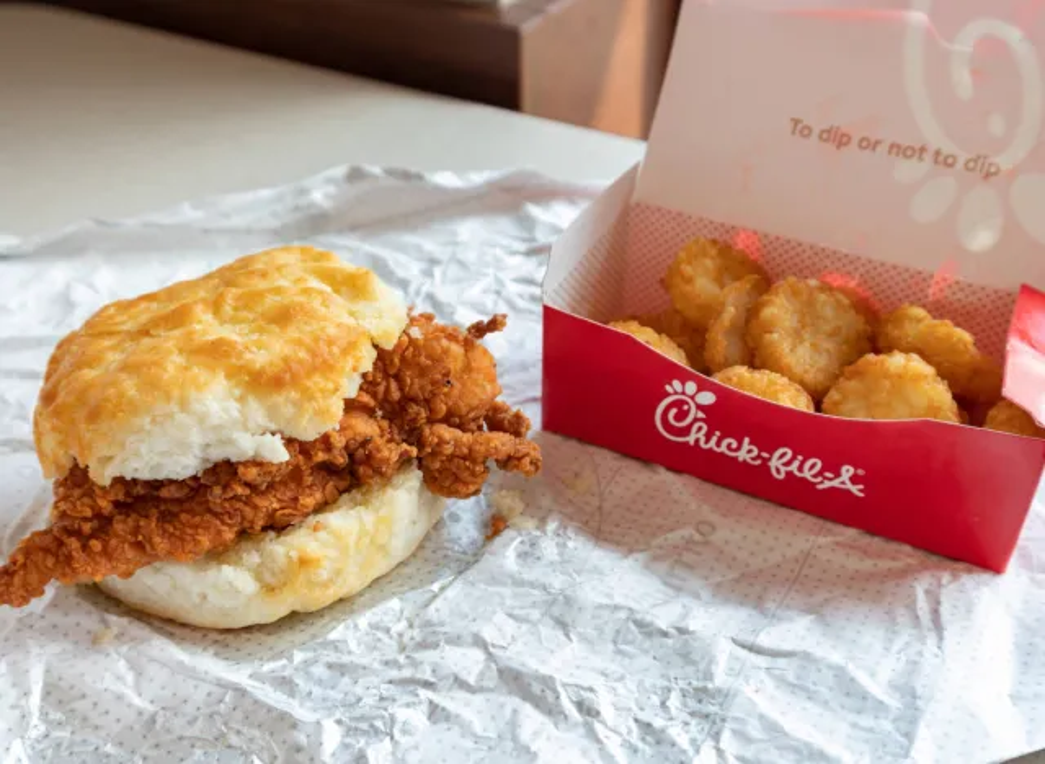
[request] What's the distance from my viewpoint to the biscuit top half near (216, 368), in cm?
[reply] 39.2 cm
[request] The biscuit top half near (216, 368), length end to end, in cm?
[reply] 8.7 cm
